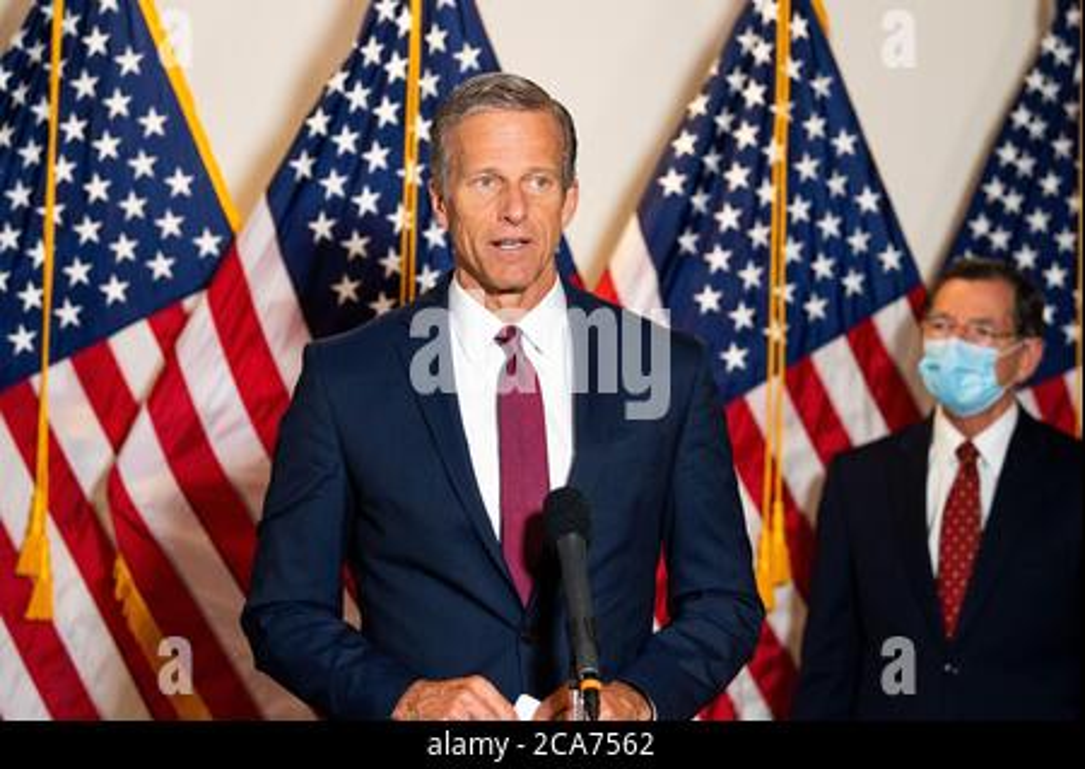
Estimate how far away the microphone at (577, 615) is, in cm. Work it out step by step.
Opposite edges: (563, 486), (579, 719)
Real size across the view ≈ 22.5 cm
Size in the image = √((579 - 563)² + (719 - 486)²) = 234 px
Focal length ≈ 1860 px
Depth = focal length × real size / size in the image = 1860 × 22.5 / 234 = 178.8 cm
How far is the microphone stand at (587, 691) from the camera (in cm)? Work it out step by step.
Opposite edges: (585, 669), (585, 720)
Real size across the view ≈ 4.6 cm
Size in the image = 720 - 669 = 51 px
Depth = focal length × real size / size in the image = 1860 × 4.6 / 51 = 167.8 cm
